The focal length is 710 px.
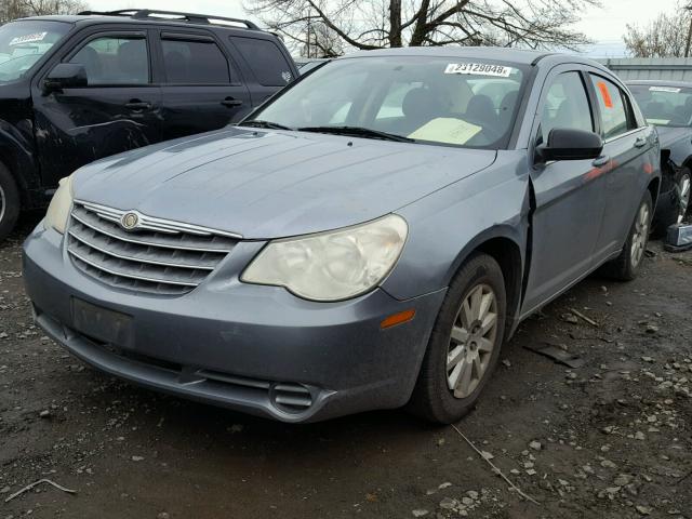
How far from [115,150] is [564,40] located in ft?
76.5

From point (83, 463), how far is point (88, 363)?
38cm

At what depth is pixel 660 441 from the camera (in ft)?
10.1

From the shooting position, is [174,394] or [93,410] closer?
[174,394]

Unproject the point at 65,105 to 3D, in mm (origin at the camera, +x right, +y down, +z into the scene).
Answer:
(-2283, -1253, 5750)

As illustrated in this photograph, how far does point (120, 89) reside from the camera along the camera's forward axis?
614cm

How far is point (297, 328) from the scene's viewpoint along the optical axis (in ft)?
7.72

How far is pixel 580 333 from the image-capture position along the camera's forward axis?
4.40m

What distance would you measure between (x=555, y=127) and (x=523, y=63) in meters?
0.40

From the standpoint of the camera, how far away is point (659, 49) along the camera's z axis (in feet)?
129

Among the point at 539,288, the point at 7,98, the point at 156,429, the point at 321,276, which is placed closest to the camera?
the point at 321,276

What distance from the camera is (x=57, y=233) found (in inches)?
121

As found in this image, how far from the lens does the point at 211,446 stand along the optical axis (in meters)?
2.88

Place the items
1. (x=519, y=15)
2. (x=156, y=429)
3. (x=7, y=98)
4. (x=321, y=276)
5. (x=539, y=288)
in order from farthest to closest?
1. (x=519, y=15)
2. (x=7, y=98)
3. (x=539, y=288)
4. (x=156, y=429)
5. (x=321, y=276)

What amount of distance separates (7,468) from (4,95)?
3.74 meters

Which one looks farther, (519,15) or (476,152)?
(519,15)

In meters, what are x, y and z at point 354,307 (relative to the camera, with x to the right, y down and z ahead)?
(0.03, 0.16, 2.41)

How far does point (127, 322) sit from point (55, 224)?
868 millimetres

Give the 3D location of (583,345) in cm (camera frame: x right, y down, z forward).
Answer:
(141, 51, 421)

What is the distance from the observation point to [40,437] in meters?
2.87

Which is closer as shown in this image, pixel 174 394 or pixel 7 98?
pixel 174 394

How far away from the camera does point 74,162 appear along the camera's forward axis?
19.1 ft

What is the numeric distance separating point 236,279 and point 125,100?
4.25 meters
